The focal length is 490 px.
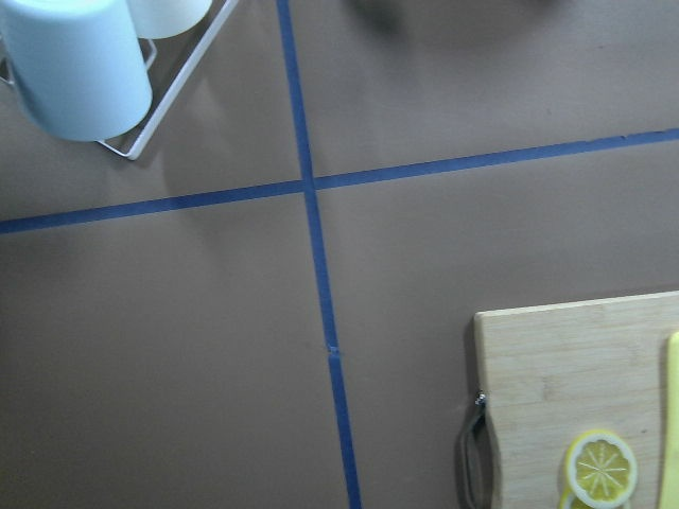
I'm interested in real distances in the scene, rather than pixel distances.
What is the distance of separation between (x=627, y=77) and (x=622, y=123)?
0.129ft

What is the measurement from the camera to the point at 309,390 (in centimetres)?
39.5

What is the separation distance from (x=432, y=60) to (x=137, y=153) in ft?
0.818

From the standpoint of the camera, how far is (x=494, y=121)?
1.341ft

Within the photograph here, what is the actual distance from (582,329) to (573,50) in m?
0.232

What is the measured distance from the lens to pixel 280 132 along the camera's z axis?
1.307 feet

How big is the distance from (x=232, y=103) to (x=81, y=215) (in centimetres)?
14.9

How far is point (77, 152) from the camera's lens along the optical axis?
0.388 meters

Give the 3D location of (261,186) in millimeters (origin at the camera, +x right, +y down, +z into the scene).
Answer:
(-63, -57, 397)

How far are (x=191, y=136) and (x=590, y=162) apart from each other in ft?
1.079

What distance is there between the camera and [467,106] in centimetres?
40.8

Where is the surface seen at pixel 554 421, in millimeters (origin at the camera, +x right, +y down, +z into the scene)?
(170, 130, 391)

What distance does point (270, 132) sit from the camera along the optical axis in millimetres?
398

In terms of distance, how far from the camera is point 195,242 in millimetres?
393

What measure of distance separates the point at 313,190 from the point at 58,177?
20.0 centimetres

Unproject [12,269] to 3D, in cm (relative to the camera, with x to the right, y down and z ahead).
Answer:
(-25.6, 1.0, 38.4)

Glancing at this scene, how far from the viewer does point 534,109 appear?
411 mm

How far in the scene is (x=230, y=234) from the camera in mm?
394
